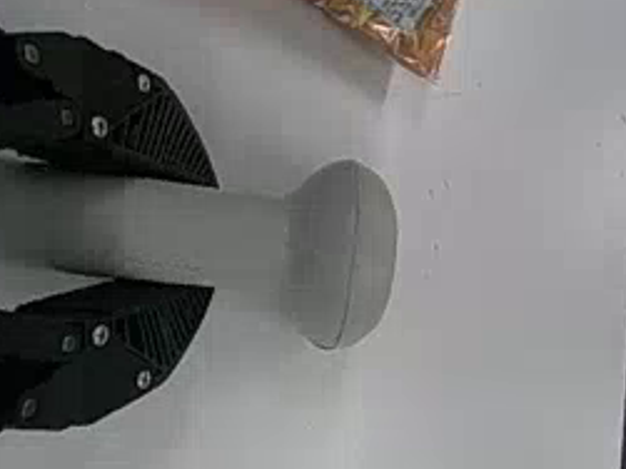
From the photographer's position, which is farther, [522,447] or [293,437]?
[522,447]

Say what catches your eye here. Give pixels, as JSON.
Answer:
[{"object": "scanner", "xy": [342, 255]}]

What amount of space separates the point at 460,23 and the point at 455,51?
0.72 inches

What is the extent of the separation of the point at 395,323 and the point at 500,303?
8.1 centimetres

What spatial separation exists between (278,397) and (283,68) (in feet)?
0.479

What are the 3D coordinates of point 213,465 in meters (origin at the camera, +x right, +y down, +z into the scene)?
(-0.039, 0.093, 0.225)

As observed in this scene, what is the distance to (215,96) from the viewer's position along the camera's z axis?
0.228 meters

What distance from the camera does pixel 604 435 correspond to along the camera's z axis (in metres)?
0.370

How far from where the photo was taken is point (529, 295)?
1.084 ft

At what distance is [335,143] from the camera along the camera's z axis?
0.257 meters

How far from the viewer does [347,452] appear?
0.843 feet

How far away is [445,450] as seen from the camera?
0.289m

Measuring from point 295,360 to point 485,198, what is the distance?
0.487ft

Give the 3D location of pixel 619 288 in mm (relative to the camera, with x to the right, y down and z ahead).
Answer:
(234, 41, 387)

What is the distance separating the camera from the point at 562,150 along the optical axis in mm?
353

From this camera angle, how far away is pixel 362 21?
0.774 feet

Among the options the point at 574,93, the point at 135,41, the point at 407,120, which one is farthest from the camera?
the point at 574,93

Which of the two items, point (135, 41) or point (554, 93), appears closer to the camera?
point (135, 41)
